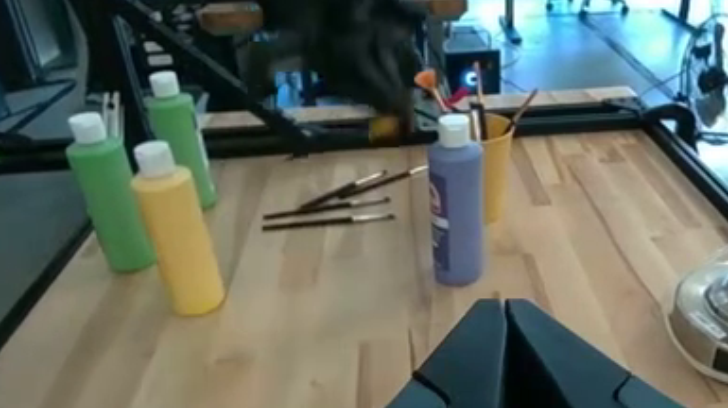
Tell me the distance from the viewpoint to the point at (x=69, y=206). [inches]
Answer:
103.7
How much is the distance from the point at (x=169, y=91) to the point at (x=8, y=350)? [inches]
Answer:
11.9
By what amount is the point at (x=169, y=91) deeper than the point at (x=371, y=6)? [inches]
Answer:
9.2
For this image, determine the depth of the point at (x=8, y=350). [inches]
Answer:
23.1
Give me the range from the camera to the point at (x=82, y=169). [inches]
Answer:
24.4
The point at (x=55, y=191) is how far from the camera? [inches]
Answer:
108.9
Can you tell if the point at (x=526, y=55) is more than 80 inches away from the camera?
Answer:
yes
